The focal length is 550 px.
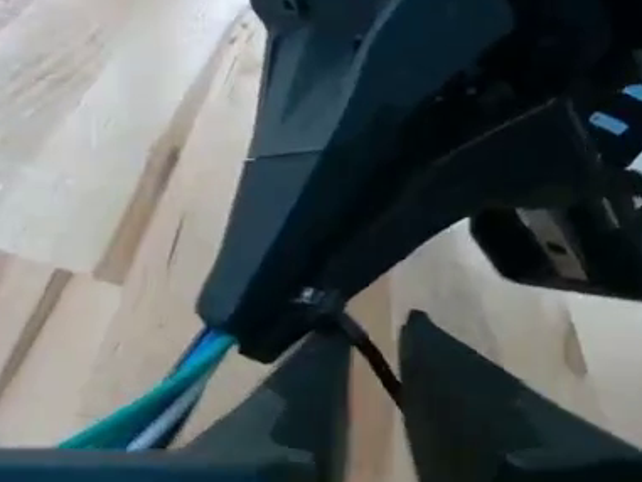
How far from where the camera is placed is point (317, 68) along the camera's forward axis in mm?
110

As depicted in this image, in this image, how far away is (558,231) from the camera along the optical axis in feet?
0.51

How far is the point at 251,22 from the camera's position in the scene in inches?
12.63

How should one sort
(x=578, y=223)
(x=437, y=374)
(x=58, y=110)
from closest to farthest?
1. (x=437, y=374)
2. (x=578, y=223)
3. (x=58, y=110)

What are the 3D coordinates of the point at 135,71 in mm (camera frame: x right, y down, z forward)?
(-84, -77, 246)

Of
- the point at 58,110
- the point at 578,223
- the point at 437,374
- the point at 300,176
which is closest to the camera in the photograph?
the point at 437,374

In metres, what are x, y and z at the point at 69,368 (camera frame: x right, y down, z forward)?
(-0.067, 0.034, 0.145)

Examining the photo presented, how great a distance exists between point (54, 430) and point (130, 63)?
174 millimetres

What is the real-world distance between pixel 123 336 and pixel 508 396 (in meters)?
0.12

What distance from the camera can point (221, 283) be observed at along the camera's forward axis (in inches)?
4.08

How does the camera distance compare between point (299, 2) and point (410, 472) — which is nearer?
point (299, 2)

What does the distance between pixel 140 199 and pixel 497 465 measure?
0.16m

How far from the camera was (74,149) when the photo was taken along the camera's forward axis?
200 millimetres

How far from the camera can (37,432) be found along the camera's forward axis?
0.13 metres

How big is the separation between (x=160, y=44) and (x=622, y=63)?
0.706 ft

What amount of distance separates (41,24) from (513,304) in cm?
24.3

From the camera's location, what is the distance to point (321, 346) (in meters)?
0.09

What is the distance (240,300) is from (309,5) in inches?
2.49

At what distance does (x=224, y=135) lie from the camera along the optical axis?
0.24 metres

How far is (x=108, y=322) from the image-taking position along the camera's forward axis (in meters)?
0.16

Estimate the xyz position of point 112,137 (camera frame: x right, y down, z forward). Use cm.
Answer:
(-8.1, -4.0, 21.1)

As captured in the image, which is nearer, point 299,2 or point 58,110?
point 299,2
